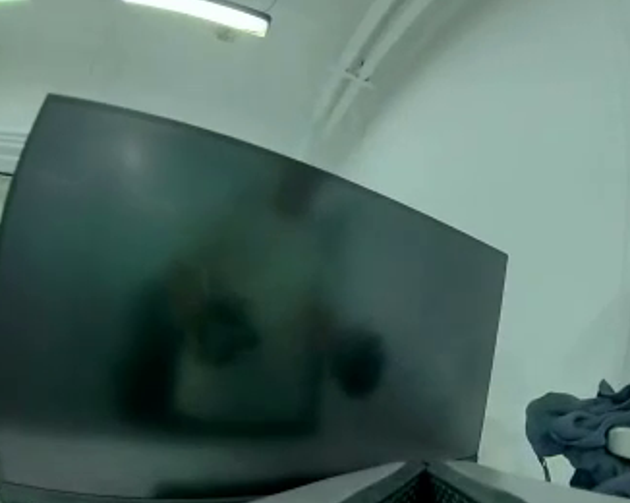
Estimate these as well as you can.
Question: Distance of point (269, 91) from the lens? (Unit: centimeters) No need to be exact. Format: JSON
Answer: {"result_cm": 324}

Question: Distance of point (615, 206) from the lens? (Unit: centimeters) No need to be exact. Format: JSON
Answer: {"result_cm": 42}

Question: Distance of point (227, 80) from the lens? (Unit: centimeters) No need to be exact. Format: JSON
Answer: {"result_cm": 316}

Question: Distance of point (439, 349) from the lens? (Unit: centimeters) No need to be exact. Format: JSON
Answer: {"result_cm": 34}

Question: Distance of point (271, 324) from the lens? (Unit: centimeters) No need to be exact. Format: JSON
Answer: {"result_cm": 29}

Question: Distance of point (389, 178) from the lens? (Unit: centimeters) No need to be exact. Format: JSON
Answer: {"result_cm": 189}

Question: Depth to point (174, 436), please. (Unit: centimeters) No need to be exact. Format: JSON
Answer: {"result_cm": 25}

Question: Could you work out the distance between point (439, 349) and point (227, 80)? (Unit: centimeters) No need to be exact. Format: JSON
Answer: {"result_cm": 361}

